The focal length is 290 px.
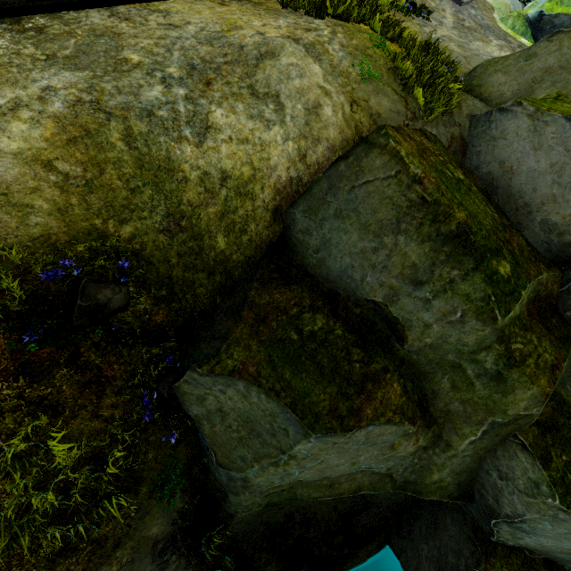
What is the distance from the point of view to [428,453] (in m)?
4.35

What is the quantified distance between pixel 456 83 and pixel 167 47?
5.43 meters

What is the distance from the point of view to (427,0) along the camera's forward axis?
31.3ft

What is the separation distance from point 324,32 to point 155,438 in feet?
24.0

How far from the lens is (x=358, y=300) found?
4188 millimetres

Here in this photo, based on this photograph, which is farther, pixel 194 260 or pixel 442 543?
pixel 442 543

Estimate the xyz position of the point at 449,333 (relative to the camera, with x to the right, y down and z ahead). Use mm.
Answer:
(2062, 601, 3596)

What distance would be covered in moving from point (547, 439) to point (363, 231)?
152 inches

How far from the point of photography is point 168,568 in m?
4.40

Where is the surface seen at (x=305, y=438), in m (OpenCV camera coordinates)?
(0.25, 1.89, 3.53)

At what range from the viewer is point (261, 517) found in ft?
21.8

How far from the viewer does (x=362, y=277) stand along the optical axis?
13.2ft

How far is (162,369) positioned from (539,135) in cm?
679

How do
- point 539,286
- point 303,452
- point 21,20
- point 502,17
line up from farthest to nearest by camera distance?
point 502,17 > point 21,20 > point 539,286 > point 303,452

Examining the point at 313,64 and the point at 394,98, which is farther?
the point at 394,98

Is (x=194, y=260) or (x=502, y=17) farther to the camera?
(x=502, y=17)

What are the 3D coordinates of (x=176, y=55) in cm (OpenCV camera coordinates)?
(-171, -359, 446)

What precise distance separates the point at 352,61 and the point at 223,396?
19.8 feet

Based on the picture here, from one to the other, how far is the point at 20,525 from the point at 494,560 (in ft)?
23.6

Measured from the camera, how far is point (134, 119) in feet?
12.8

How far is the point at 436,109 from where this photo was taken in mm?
5254

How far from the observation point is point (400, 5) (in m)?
8.34

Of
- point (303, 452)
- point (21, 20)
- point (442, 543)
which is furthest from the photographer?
point (442, 543)
